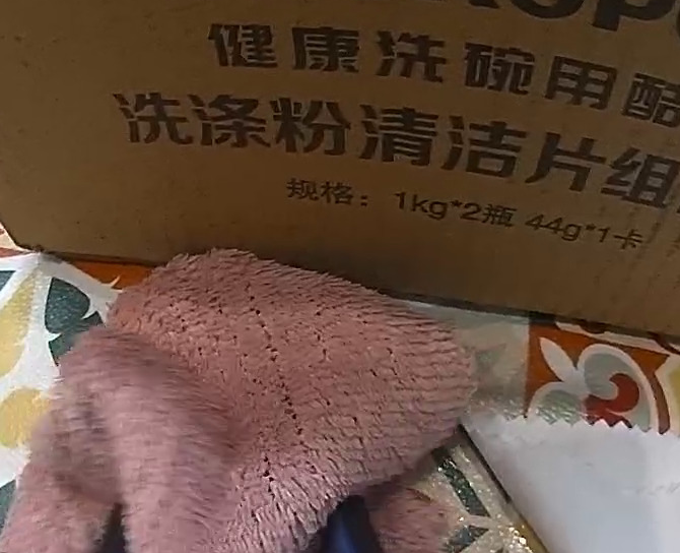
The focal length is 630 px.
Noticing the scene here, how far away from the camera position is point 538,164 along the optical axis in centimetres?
10.5

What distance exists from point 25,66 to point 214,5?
0.041 metres

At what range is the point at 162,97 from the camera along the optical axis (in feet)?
0.348

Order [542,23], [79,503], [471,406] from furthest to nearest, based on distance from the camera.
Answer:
[471,406] → [79,503] → [542,23]

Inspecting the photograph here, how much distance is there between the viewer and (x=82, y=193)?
13.4 centimetres

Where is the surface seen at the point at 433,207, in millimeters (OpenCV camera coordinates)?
(18, -13, 121)

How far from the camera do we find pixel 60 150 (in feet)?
0.398

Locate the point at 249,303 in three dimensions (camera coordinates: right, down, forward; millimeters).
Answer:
(-19, 6, 129)

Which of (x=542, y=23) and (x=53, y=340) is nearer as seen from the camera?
(x=542, y=23)

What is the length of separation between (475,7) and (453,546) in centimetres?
10.3

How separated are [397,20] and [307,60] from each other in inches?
0.66

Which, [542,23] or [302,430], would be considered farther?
[302,430]

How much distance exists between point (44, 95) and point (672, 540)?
15.7 centimetres

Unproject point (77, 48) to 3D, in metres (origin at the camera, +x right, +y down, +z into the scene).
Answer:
(-0.044, -0.041, 0.097)

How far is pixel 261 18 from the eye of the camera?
0.295ft

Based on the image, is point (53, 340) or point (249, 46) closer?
point (249, 46)

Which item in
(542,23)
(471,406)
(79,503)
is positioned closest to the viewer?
(542,23)

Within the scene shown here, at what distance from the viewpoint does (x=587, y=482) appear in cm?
12.0

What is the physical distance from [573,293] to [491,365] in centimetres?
2.6

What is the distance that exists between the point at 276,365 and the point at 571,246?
6.4 centimetres

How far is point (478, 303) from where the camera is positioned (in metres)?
0.147

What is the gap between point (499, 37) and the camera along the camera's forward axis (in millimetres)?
86

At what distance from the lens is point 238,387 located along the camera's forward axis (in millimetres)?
114
